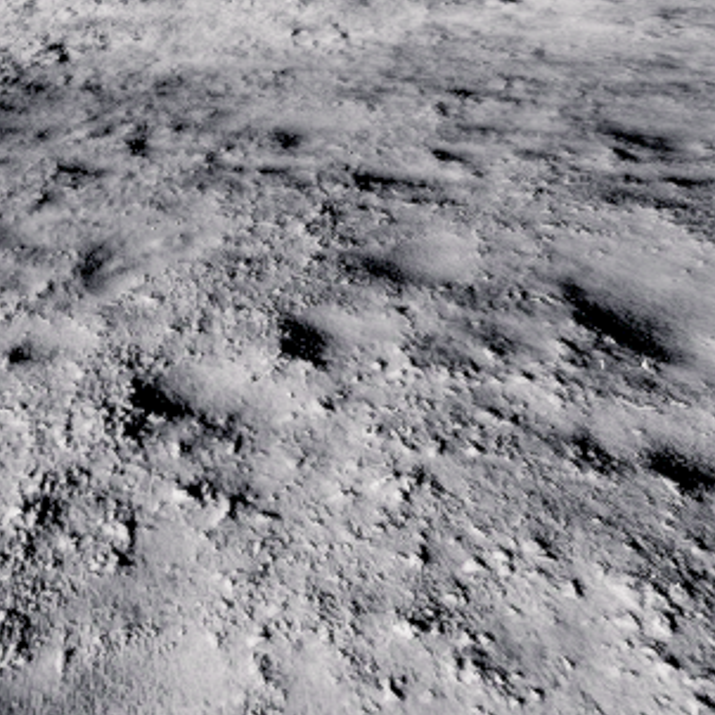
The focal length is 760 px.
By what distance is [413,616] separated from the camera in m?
3.24

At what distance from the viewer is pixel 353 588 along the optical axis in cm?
336

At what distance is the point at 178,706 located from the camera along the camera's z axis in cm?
294

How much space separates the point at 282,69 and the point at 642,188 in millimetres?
8881

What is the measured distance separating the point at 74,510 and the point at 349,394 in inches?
65.2

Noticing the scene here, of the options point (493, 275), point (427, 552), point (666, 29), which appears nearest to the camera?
point (427, 552)

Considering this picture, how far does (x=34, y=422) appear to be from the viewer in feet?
14.7

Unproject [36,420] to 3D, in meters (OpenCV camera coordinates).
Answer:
(-1.98, 0.38, 4.50)

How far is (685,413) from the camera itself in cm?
426

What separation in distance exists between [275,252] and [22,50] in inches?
695

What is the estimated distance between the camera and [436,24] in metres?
16.3

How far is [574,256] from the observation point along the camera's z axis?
5895 millimetres

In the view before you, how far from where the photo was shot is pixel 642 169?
7.50 metres

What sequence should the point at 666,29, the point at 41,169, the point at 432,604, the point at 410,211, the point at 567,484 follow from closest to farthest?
the point at 432,604 < the point at 567,484 < the point at 410,211 < the point at 41,169 < the point at 666,29

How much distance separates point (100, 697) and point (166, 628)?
0.36m

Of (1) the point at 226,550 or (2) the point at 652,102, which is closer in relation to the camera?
(1) the point at 226,550

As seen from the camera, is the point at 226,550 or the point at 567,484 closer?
the point at 226,550

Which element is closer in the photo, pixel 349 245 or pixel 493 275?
pixel 493 275

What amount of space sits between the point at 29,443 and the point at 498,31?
44.9ft

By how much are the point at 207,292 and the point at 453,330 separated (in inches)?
76.3

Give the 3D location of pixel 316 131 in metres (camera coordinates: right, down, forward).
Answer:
(-0.56, -3.02, 9.77)

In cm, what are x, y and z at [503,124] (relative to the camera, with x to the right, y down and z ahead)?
(174, -288, 932)

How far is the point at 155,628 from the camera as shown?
3222 millimetres
